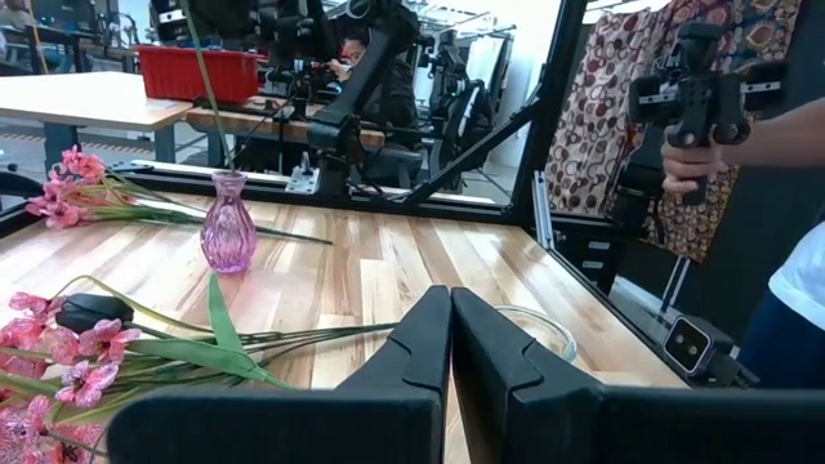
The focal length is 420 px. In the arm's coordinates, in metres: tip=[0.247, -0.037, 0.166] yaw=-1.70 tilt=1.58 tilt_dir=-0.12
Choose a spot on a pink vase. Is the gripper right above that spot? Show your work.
Pink vase: at (228, 226)
Spot straight below the gripper: below the image
Error right in the image: about -0.207 m
Error up in the image: about 0.342 m
Image right, in the arm's axes = (cos(yaw), sin(yaw)) = (cos(-1.70), sin(-1.70)) = (-0.129, -0.992)
Image up, in the arm's axes = (-sin(yaw), cos(yaw)) = (0.992, -0.129)
Move = error right * image right + error up * image up = -0.207 * (-0.129, -0.992) + 0.342 * (0.992, -0.129) = (0.366, 0.161) m
Goal = tip + move = (0.247, -0.037) + (0.366, 0.161) = (0.613, 0.124) m
Length of the move = sqrt(0.366^2 + 0.161^2) = 0.400 m
Lined up (within 0.02 m)? 0.400 >= 0.02, so no
